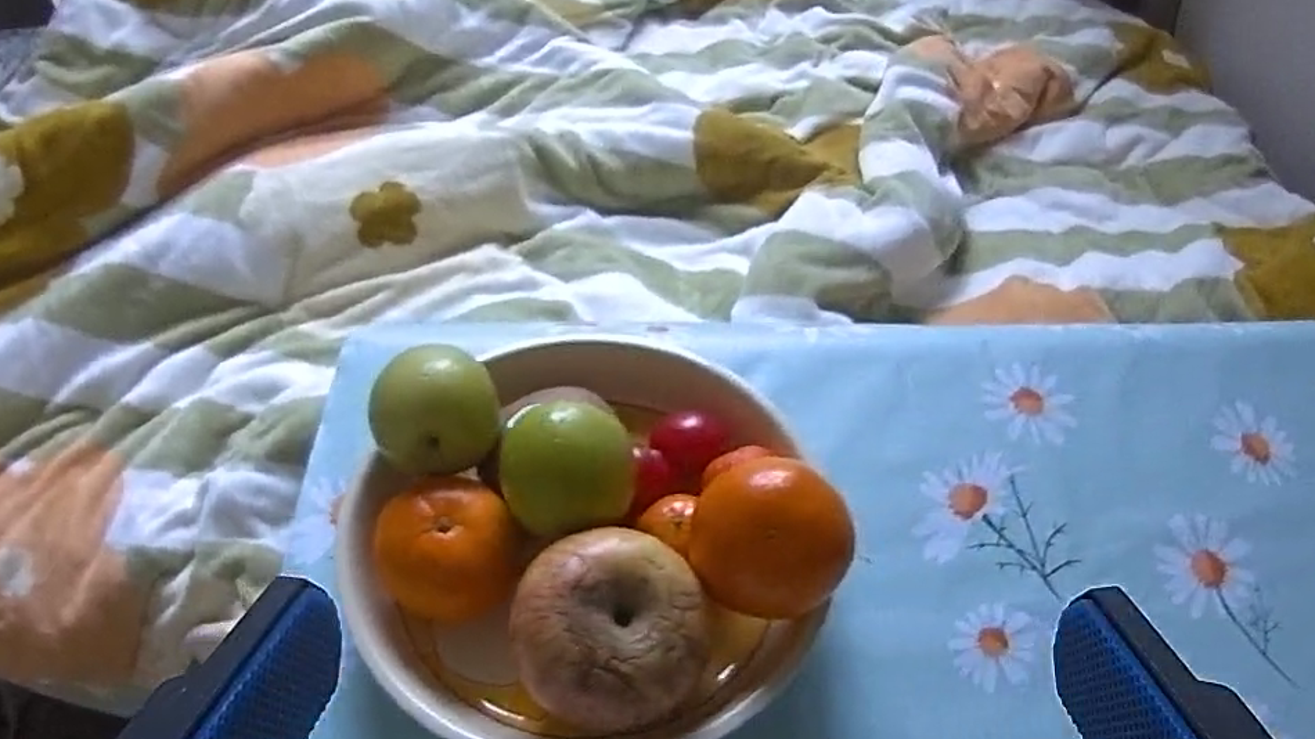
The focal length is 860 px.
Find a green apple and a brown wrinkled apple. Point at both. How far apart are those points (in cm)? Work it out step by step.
Green apple: at (433, 406), depth ≈ 32.0 cm
Brown wrinkled apple: at (611, 612), depth ≈ 27.6 cm
Offset in the image plane ≈ 9.9 cm
Depth offset = 32.0 − 27.6 = 4.4 cm
Straight-line distance = √(offset in the image plane² + depth offset²) = √(9.9² + 4.4²) = 10.8 cm
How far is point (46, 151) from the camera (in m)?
0.647
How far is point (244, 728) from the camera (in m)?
0.081
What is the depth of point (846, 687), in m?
0.322
